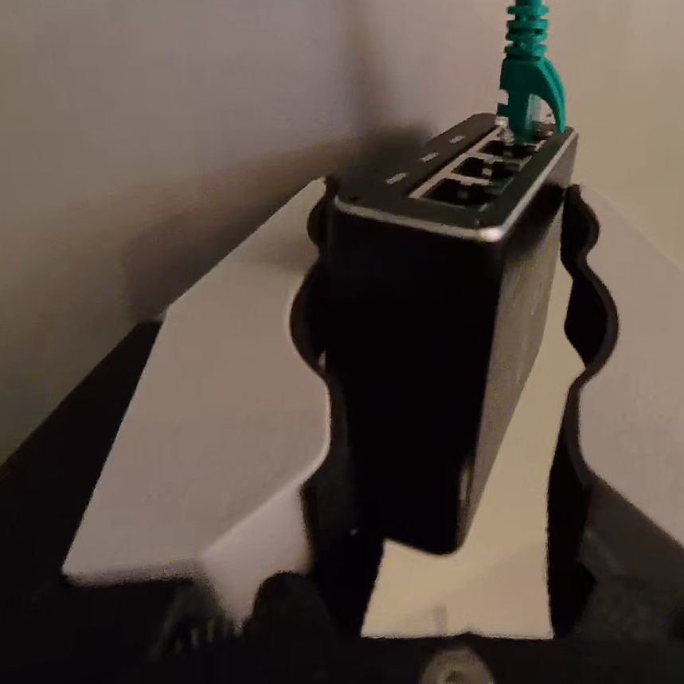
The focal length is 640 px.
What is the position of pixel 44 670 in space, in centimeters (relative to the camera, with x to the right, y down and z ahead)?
(-2.4, 2.6, 6.4)

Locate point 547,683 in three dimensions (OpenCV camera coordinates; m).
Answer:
(0.017, 0.026, 0.052)

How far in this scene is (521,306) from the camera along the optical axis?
0.11 meters

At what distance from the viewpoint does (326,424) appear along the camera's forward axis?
8.0 centimetres

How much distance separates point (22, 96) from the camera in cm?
11.7

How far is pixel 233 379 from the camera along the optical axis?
0.287ft

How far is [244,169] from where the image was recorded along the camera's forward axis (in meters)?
0.14

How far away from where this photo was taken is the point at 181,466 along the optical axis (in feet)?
0.26

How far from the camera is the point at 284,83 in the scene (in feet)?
0.46

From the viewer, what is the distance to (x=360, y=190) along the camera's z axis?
96 mm

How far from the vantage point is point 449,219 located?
8.9 cm
